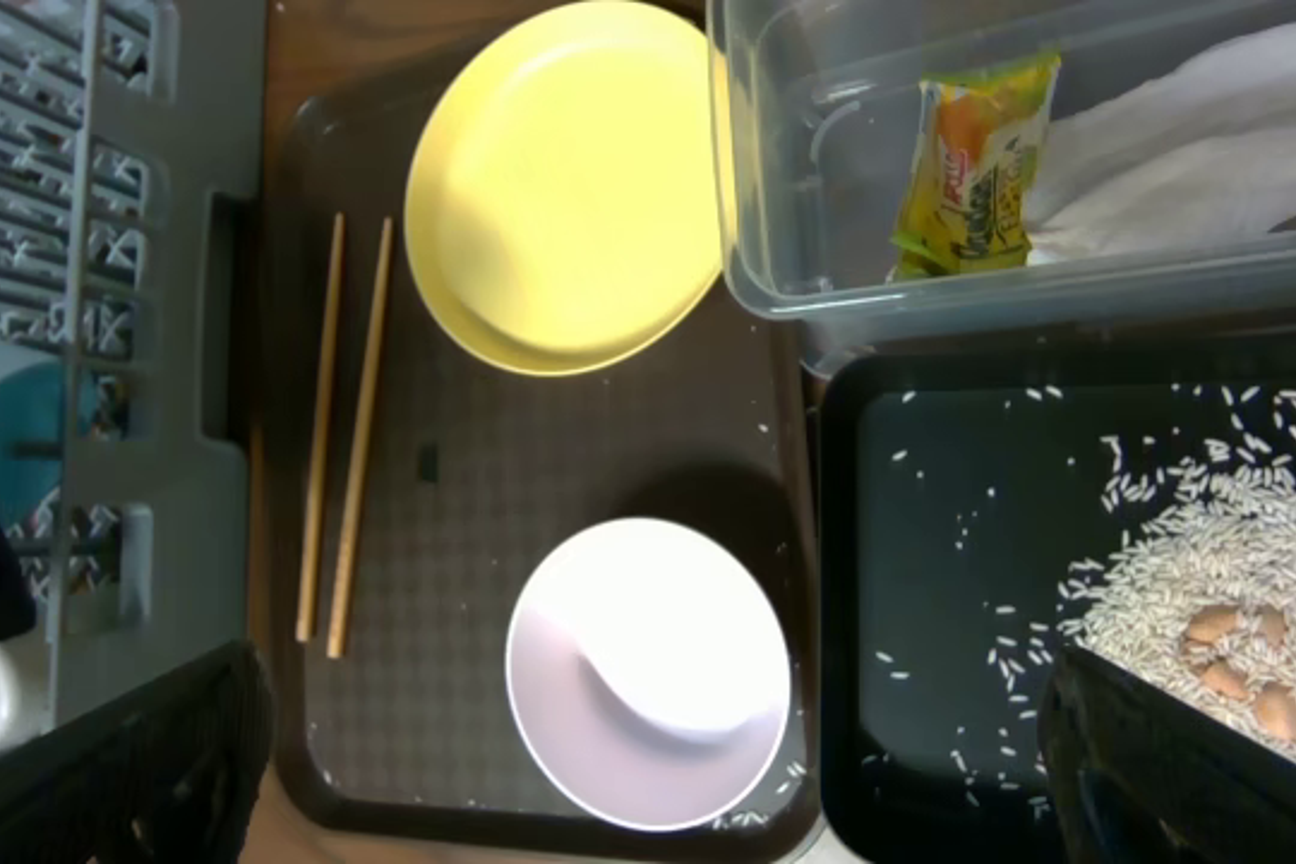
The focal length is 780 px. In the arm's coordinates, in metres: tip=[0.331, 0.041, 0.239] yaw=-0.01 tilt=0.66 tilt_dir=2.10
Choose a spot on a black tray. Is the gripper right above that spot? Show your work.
Black tray: pixel (910, 586)
Going straight down, the gripper lands at: (867, 586)
Offset right in the image ≈ 0.017 m
Offset up in the image ≈ 0.000 m
Image right, in the arm's axes = (cos(yaw), sin(yaw)) = (cos(-0.01), sin(-0.01)) = (1.000, -0.010)
Image up, in the arm's axes = (-sin(yaw), cos(yaw)) = (0.010, 1.000)
Move = offset right × image right + offset up × image up = 0.017 × (1.000, -0.010) + 0.000 × (0.010, 1.000) = (0.017, 0.000) m
New position = tip + move = (0.331, 0.041) + (0.017, 0.000) = (0.348, 0.041) m
Length of the move = √(0.017² + 0.000²) = 0.017 m
Lined up (within 0.02 m)? 0.017 < 0.02, so yes
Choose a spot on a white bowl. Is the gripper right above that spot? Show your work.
White bowl: pixel (649, 670)
Going straight down, the gripper lands at: (867, 586)
Offset right in the image ≈ -0.096 m
Offset up in the image ≈ -0.041 m
Image right, in the arm's axes = (cos(yaw), sin(yaw)) = (cos(-0.01), sin(-0.01)) = (1.000, -0.010)
Image up, in the arm's axes = (-sin(yaw), cos(yaw)) = (0.010, 1.000)
Move = offset right × image right + offset up × image up = -0.096 × (1.000, -0.010) + (-0.041) × (0.010, 1.000) = (-0.096, -0.040) m
New position = tip + move = (0.331, 0.041) + (-0.096, -0.040) = (0.235, 0.001) m
Length of the move = √((-0.096)² + (-0.040)²) = 0.104 m
Lined up (within 0.02 m)? 0.104 ≥ 0.02, so no
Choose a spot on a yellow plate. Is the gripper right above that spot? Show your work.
Yellow plate: pixel (560, 217)
Going straight down, the gripper lands at: (867, 586)
Offset right in the image ≈ -0.145 m
Offset up in the image ≈ 0.177 m
Image right, in the arm's axes = (cos(yaw), sin(yaw)) = (cos(-0.01), sin(-0.01)) = (1.000, -0.010)
Image up, in the arm's axes = (-sin(yaw), cos(yaw)) = (0.010, 1.000)
Move = offset right × image right + offset up × image up = -0.145 × (1.000, -0.010) + 0.177 × (0.010, 1.000) = (-0.143, 0.178) m
New position = tip + move = (0.331, 0.041) + (-0.143, 0.178) = (0.188, 0.219) m
Length of the move = √((-0.143)² + 0.178²) = 0.228 m
Lined up (within 0.02 m)? 0.228 ≥ 0.02, so no
